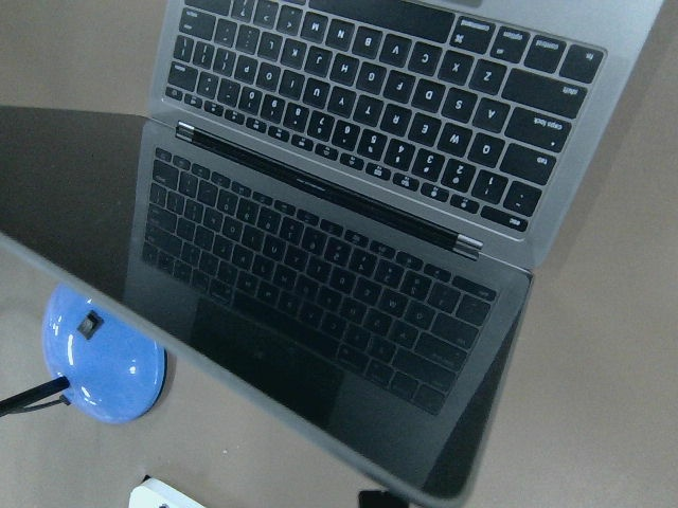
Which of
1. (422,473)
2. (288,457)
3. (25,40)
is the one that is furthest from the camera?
(25,40)

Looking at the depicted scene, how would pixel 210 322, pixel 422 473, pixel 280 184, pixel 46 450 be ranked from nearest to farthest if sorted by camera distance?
pixel 422 473
pixel 210 322
pixel 280 184
pixel 46 450

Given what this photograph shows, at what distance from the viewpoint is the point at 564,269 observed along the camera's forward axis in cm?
27.8

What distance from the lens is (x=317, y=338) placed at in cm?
15.4

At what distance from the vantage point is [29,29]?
430 millimetres

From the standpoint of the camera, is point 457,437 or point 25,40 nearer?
point 457,437

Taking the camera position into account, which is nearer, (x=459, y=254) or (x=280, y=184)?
(x=459, y=254)

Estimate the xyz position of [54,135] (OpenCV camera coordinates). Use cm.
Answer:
(-15.3, -6.2, 26.2)

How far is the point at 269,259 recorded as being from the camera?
200mm

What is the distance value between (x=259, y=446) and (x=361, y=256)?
0.749 ft

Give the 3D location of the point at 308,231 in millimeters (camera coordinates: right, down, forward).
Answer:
(-16, -11, 246)

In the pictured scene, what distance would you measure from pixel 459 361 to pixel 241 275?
0.271 feet

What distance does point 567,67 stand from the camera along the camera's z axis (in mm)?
258

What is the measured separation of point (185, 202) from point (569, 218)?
20.5cm

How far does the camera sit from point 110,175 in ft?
0.77

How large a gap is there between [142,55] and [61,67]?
93mm

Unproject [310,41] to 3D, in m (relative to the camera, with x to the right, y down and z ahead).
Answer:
(-0.019, -0.135, 0.313)

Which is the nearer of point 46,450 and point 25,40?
point 25,40

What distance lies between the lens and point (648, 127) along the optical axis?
0.25 meters

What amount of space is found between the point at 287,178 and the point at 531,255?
0.525 ft

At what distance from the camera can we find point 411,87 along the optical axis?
11.48 inches

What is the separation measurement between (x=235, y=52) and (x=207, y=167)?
0.09 metres

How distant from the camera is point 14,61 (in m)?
0.44
